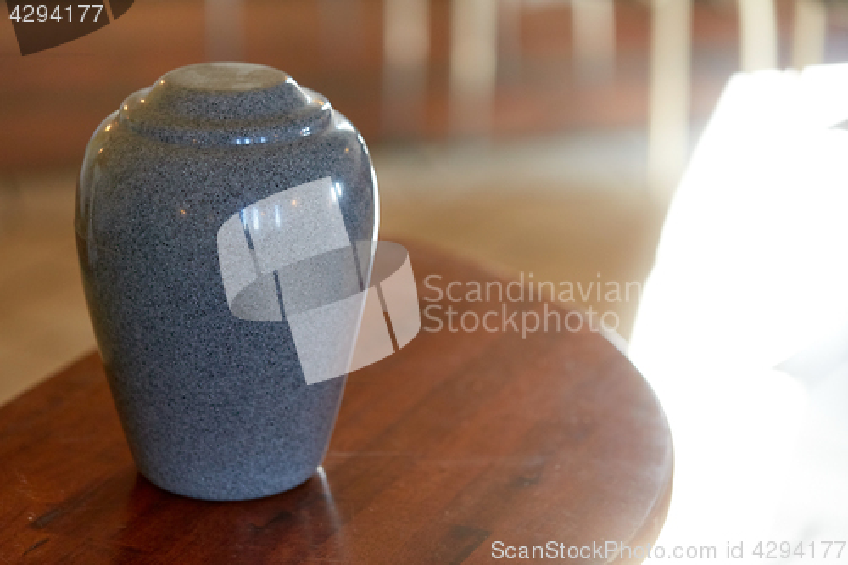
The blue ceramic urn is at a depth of 84.5 cm.
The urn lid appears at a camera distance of 85.8 cm.
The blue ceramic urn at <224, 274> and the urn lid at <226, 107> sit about 10.2 cm from each other.
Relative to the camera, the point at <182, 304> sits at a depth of 85.6 cm.
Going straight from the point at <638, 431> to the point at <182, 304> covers 37.4 cm.
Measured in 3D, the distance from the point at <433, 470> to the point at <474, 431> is 6.3 cm.
